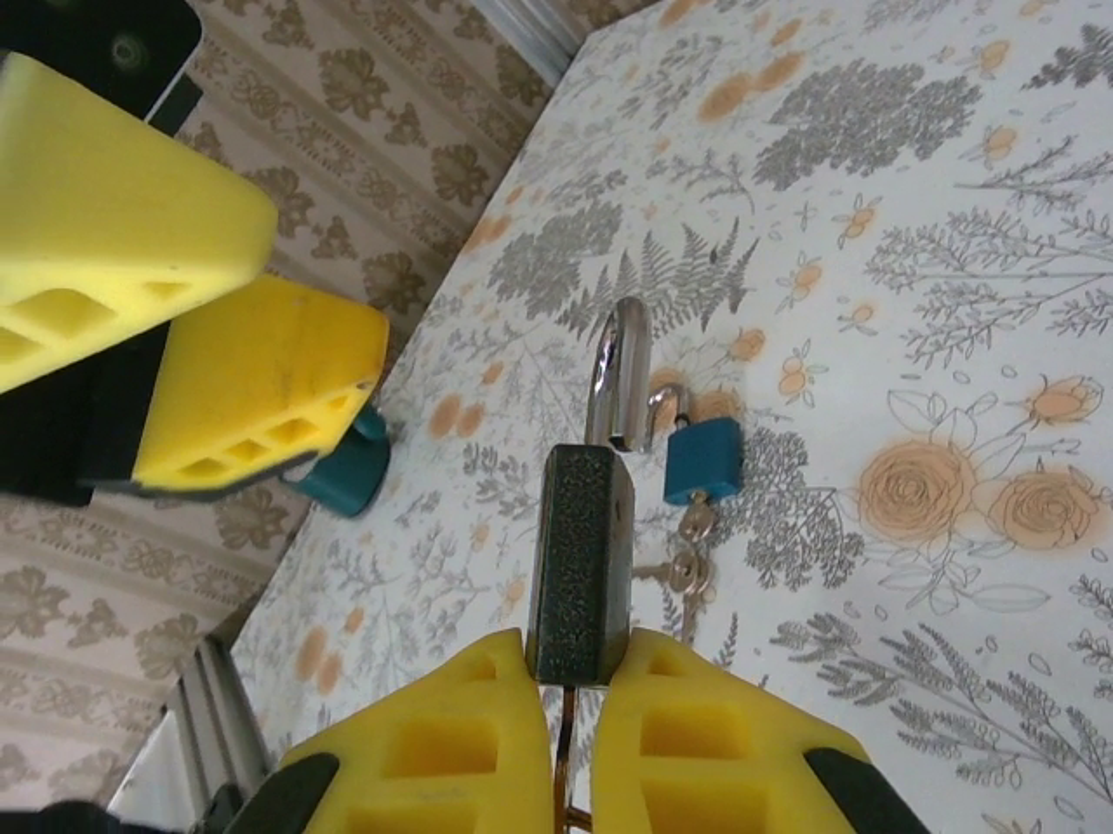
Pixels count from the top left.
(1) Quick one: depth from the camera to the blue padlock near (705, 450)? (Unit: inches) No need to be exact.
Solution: 12 in.
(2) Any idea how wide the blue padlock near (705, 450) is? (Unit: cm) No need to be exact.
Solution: 4 cm.
